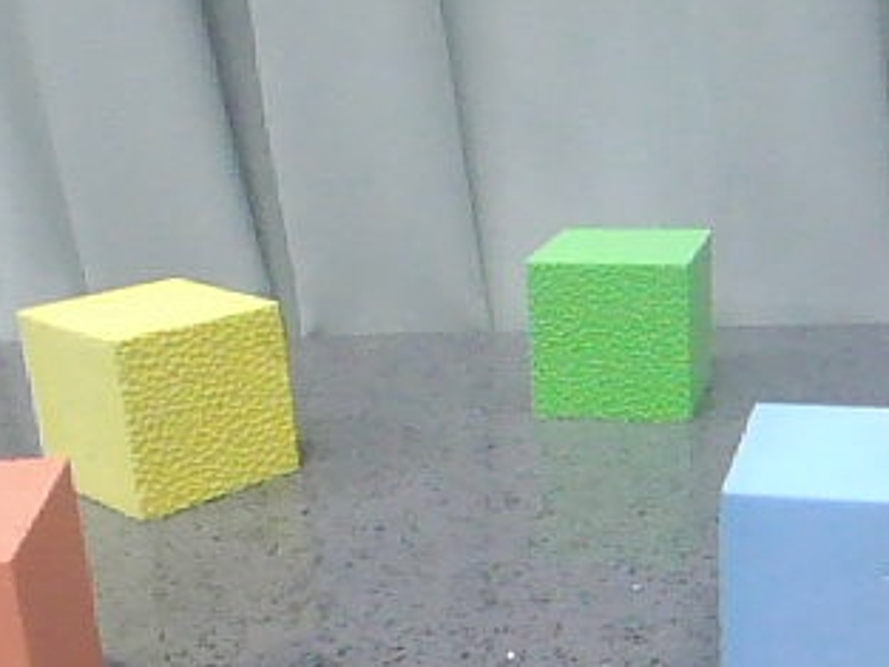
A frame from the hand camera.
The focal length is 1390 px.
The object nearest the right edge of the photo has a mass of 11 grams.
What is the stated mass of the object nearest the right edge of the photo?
Its stated mass is 11 grams.
the yellow cube at pixel (163, 393), width
3.3 in
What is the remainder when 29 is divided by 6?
The remainder is 5.
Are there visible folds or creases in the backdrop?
Yes, there are visible folds in the backdrop.
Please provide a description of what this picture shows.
The picture shows yellow, green, blue and reddish-orange cubes, two of them only partly in view, on a speckled grey surface before a pale grey backdrop.
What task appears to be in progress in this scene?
No task is clearly under way, as the objects are simply resting in place.
